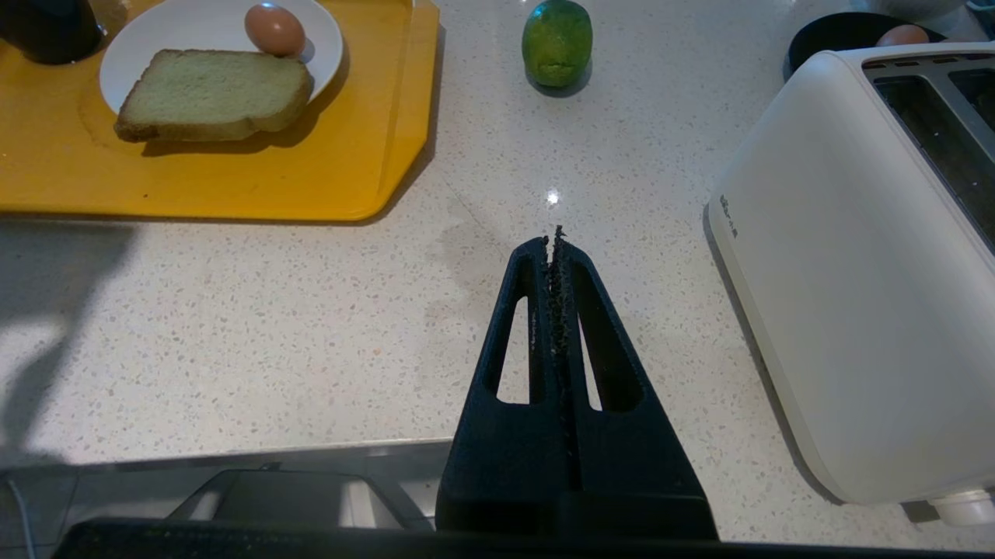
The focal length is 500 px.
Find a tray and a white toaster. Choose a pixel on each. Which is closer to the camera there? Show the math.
Tray: at (234, 186), depth ~ 40.8 cm
White toaster: at (855, 272), depth ~ 25.2 cm
Depths: 25.2 < 40.8
Answer: white toaster
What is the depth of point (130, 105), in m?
0.396
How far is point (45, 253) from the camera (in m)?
0.373
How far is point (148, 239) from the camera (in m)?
0.382
